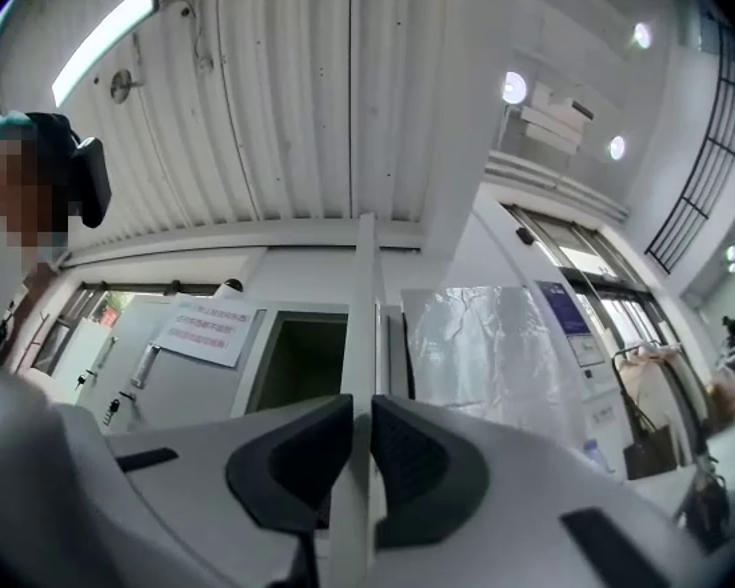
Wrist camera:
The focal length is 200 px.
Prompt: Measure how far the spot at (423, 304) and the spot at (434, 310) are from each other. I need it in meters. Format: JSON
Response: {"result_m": 0.032}

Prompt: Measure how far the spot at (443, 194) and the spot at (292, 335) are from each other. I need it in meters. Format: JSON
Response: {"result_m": 1.077}

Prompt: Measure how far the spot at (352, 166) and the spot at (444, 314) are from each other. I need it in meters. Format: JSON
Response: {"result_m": 1.117}

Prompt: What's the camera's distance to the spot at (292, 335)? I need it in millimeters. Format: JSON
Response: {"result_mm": 496}

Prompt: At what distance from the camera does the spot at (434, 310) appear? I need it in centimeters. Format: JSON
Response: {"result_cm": 53.1}

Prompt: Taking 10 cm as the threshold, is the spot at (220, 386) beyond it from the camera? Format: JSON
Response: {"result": true}

